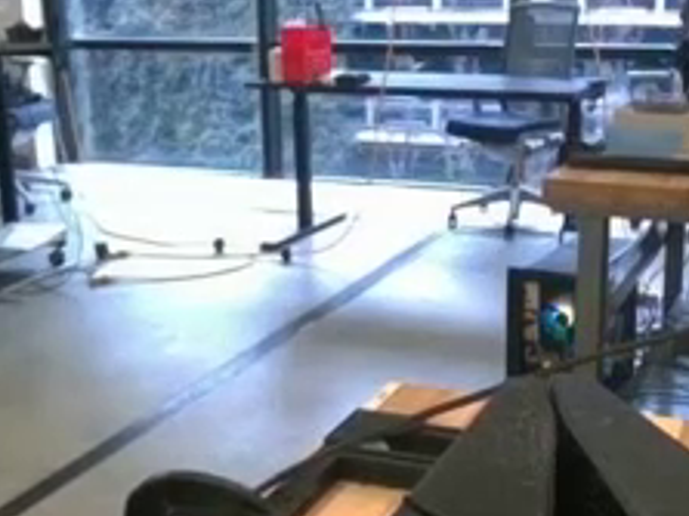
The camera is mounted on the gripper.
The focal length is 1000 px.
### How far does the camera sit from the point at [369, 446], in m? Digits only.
0.77

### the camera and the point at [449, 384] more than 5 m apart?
no

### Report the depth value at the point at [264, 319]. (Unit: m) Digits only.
3.79

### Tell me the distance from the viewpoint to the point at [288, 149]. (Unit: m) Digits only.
5.42

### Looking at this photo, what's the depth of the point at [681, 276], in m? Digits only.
2.93

